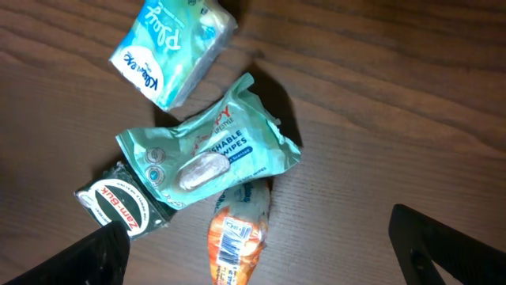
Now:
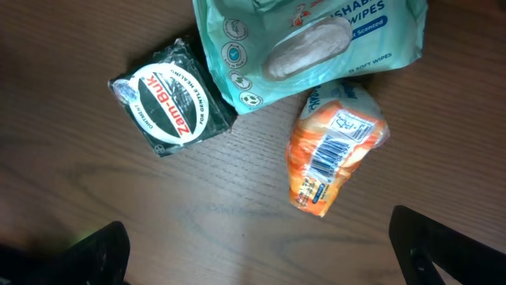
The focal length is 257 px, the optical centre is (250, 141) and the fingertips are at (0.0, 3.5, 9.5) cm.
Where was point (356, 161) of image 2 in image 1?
[253, 250]
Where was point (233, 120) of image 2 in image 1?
[172, 214]
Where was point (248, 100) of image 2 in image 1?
[173, 203]
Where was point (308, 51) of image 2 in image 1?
[203, 171]
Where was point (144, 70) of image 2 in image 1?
[97, 184]
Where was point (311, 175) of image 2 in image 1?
[221, 263]
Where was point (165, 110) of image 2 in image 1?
[118, 211]
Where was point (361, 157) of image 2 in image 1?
[255, 248]
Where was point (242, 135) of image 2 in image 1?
[186, 222]
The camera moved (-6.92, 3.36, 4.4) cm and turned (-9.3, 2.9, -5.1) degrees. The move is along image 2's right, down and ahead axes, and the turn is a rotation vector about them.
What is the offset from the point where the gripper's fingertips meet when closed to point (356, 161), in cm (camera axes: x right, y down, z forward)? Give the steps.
Match in image 1: (253, 250)
Lens distortion: small
Without the rotation = (253, 250) rotated by (9.3, -2.9, 5.1) degrees = (233, 203)
Disparity in x = 233 - 356 = -123 px
Pixels from centre = 233 - 250 = -17 px
Depth = (focal length * move right - pixels from centre * move ahead) / disparity = (257 * (-6.92) - (-17) * 4.4) / (-123) = (-1778.44 - (-74.8)) / (-123) = -1703.64 / (-123) = 13.9 cm
Right of the camera = (x - centre x) * depth / focal length = (356 - 250) * 13.9 / 257 = 5.7 cm
Down from the camera = (y - centre y) * depth / focal length = (161 - 141) * 13.9 / 257 = 1.1 cm
From the fingertips = (right, down, depth) - fingertips = (5.7, 1.1, 13.9) - (0.0, 3.5, 9.5) = (5.7, -2.4, 4.4) cm
If I closed now, would that point be between the fingertips? no
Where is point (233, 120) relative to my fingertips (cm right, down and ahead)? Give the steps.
Match in image 1: (172, 214)
Lens distortion: small
Without the rotation = (172, 214) rotated by (9.3, -2.9, 5.1) degrees = (156, 164)
Disparity in x = 156 - 233 = -77 px
Pixels from centre = 156 - 250 = -94 px
Depth = (focal length * move right - pixels from centre * move ahead) / disparity = (257 * (-6.92) - (-94) * 4.4) / (-77) = (-1778.44 - (-413.6)) / (-77) = -1364.84 / (-77) = 17.7 cm
Right of the camera = (x - centre x) * depth / focal length = (233 - 250) * 17.7 / 257 = -1.2 cm
Down from the camera = (y - centre y) * depth / focal length = (120 - 141) * 17.7 / 257 = -1.4 cm
From the fingertips = (right, down, depth) - fingertips = (-1.2, -1.4, 17.7) - (0.0, 3.5, 9.5) = (-1.2, -4.9, 8.2) cm
If I closed now, would that point be between the fingertips? no
